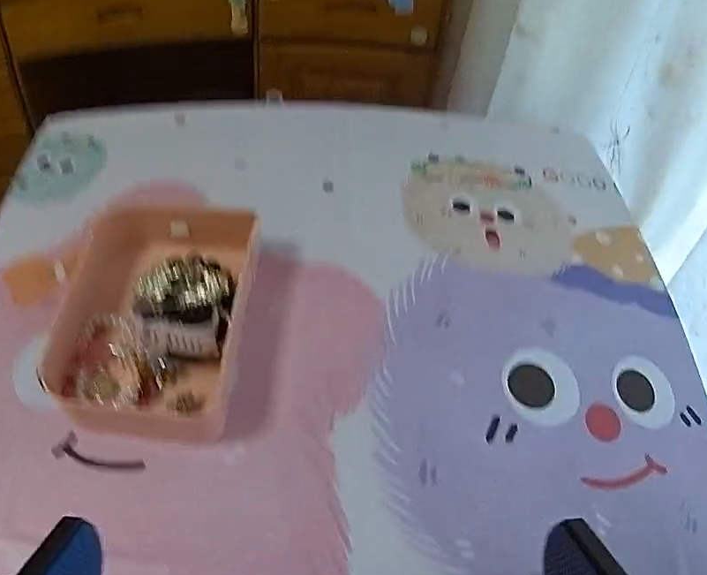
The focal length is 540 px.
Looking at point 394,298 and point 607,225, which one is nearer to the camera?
point 394,298

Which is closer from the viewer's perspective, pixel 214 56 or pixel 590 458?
pixel 590 458

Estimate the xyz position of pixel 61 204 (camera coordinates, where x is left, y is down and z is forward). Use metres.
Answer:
(0.280, -0.090, 0.472)

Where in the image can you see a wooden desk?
[179, 11]

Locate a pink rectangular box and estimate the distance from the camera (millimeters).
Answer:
(223, 267), 433 millimeters

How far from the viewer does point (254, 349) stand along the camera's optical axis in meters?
0.392

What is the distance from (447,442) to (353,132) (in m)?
0.350

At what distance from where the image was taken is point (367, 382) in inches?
15.15

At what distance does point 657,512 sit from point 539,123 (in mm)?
516

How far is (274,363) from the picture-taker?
386 millimetres

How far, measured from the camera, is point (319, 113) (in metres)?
0.589

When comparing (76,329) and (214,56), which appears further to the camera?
(214,56)

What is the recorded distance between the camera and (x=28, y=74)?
91.6 centimetres

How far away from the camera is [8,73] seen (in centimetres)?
88.1

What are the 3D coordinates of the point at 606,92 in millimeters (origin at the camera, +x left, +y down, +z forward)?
(-314, -252, 596)

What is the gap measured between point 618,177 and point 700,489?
0.363 m

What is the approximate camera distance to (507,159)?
57.7cm

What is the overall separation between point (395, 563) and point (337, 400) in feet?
0.392

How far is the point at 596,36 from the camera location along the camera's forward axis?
1.887 feet
